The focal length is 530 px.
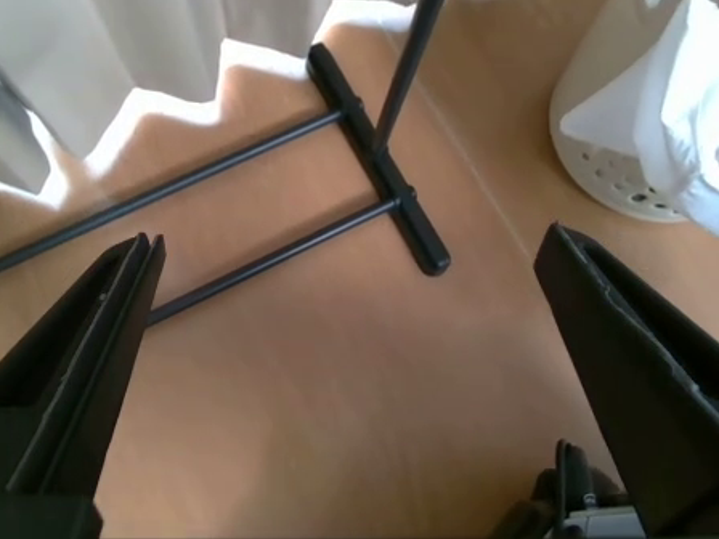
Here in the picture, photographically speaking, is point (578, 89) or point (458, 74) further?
point (458, 74)

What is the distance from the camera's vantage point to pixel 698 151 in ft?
1.64

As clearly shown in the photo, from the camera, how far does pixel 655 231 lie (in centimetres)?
84.5

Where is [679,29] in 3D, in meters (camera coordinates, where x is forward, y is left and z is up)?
(0.495, -0.285, 0.215)

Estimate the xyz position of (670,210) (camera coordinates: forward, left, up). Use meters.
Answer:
(0.766, -0.427, 0.081)

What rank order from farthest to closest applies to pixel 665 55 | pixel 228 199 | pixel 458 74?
pixel 458 74 > pixel 228 199 > pixel 665 55

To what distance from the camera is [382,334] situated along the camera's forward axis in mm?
744

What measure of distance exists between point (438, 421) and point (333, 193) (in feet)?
1.18

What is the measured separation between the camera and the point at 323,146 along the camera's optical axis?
0.80 m

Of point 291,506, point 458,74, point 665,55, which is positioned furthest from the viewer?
point 458,74

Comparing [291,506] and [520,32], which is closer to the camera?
[291,506]

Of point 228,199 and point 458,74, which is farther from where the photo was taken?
point 458,74

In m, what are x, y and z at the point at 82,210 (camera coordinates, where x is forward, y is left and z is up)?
(0.726, 0.403, 0.085)

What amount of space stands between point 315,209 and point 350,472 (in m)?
0.37

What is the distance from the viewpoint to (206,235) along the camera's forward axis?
742 mm

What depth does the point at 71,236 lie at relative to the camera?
2.285ft

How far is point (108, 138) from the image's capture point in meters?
0.76

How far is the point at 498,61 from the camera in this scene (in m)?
0.89

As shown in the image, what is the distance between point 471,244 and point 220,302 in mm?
376

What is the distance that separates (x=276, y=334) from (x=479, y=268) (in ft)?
1.02

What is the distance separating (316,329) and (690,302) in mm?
558

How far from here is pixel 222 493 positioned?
0.66 metres

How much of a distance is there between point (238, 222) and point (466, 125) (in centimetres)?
39.1
